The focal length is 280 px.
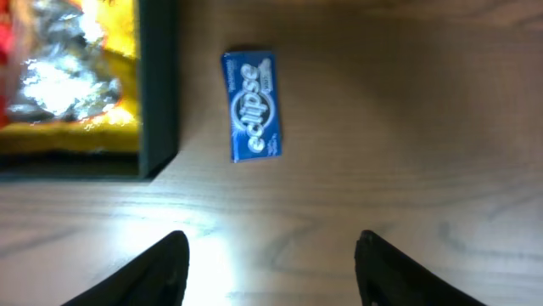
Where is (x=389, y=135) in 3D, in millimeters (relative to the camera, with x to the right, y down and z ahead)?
(107, -14, 242)

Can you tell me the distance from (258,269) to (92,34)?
216mm

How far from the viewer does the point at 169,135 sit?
190 millimetres

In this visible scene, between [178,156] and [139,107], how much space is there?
8.7 cm

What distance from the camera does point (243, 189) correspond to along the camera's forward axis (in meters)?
0.230

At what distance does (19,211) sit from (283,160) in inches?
8.14

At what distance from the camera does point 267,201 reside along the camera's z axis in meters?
0.235

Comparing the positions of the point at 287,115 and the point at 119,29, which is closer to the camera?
the point at 119,29

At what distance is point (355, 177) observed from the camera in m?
0.243

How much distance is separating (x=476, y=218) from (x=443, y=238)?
0.039 metres

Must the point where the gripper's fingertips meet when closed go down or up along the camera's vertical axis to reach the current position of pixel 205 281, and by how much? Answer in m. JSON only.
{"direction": "down", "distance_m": 0.078}

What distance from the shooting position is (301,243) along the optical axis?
0.246 m

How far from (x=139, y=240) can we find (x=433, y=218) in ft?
0.877

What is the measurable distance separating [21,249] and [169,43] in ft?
0.642

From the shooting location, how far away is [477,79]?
0.807 ft

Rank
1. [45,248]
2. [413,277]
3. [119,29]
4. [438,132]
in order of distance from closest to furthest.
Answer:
1. [413,277]
2. [119,29]
3. [45,248]
4. [438,132]

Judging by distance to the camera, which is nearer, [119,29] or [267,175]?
[119,29]

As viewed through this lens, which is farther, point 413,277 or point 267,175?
point 267,175

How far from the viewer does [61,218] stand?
0.213 meters

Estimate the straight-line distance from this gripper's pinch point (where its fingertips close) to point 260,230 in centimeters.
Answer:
14.8

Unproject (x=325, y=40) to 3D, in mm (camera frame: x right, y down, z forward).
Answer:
(45, -89, 221)

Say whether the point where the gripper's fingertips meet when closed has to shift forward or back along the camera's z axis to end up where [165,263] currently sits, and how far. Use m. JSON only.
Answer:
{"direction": "back", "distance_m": 0.020}

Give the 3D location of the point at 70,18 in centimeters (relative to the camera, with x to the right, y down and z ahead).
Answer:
(-11.7, -7.9, 16.1)

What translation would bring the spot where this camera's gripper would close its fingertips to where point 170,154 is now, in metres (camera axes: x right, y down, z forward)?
(-0.070, -0.033, 0.102)

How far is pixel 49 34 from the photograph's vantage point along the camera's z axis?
0.164 meters

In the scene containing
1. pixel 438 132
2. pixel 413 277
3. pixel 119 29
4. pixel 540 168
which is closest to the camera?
pixel 413 277

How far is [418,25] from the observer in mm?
230
